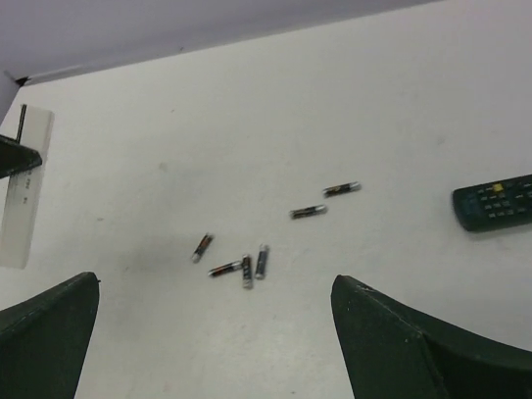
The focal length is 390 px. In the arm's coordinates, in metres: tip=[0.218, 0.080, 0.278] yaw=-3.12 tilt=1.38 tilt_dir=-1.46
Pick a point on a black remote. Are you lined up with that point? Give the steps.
Black remote: at (505, 203)
Going straight down, the gripper lands at: (331, 379)
Error right in the picture ~ 0.185 m
Error up in the picture ~ 0.145 m
Picture right, in the arm's axes = (cos(yaw), sin(yaw)) = (cos(-3.12), sin(-3.12)) = (-1.000, -0.022)
Picture up, in the arm's axes = (-sin(yaw), cos(yaw)) = (0.022, -1.000)
Move = error right * picture right + error up * picture up = 0.185 * (-1.000, -0.022) + 0.145 * (0.022, -1.000) = (-0.182, -0.149) m
Target = tip + move = (0.218, 0.080) + (-0.182, -0.149) = (0.036, -0.069) m
Length of the move = sqrt((-0.182)**2 + (-0.149)**2) = 0.235 m
Lined up (within 0.02 m)? 0.235 >= 0.02, so no
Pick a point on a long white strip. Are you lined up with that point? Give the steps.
Long white strip: at (37, 122)
Going straight down, the gripper lands at: (331, 379)
Error right in the picture ~ -0.191 m
Error up in the picture ~ 0.193 m
Picture right, in the arm's axes = (cos(yaw), sin(yaw)) = (cos(-3.12), sin(-3.12)) = (-1.000, -0.022)
Picture up, in the arm's axes = (-sin(yaw), cos(yaw)) = (0.022, -1.000)
Move = error right * picture right + error up * picture up = -0.191 * (-1.000, -0.022) + 0.193 * (0.022, -1.000) = (0.195, -0.189) m
Target = tip + move = (0.218, 0.080) + (0.195, -0.189) = (0.413, -0.109) m
Length of the move = sqrt(0.195**2 + (-0.189)**2) = 0.272 m
Lined up (within 0.02 m)? 0.272 >= 0.02, so no
